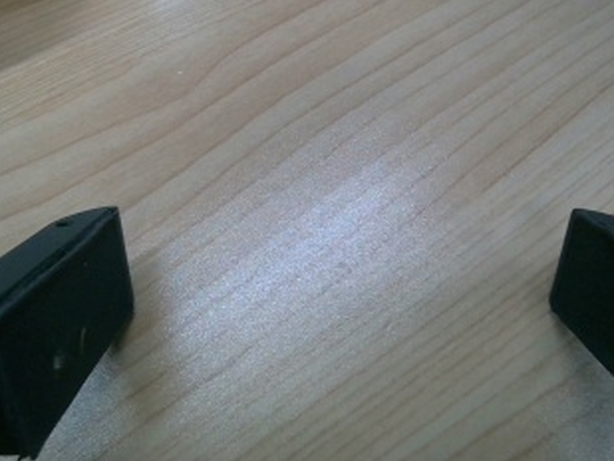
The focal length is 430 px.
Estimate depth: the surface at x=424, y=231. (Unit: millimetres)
103 millimetres
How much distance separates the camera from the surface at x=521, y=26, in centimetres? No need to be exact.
13 centimetres
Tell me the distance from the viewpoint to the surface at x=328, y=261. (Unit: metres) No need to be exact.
0.10 metres
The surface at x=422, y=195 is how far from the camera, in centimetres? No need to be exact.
11 centimetres
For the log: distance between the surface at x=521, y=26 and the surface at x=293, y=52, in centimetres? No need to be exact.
7 centimetres
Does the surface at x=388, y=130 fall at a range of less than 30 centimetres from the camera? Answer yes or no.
yes
